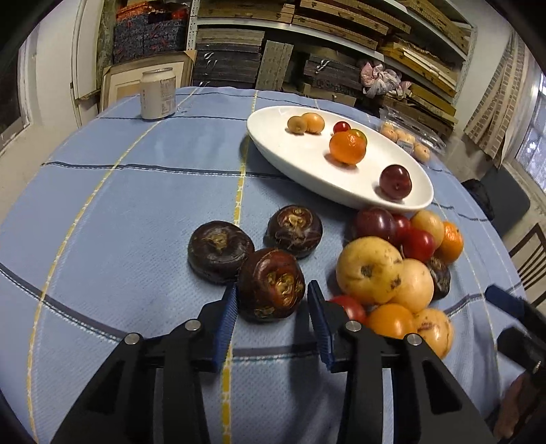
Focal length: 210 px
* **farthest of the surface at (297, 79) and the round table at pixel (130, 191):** surface at (297, 79)
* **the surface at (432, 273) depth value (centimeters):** 14.3
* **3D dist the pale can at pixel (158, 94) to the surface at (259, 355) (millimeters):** 372
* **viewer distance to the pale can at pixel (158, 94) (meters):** 0.247
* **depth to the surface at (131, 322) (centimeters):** 9.9
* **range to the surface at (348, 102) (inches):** 43.6
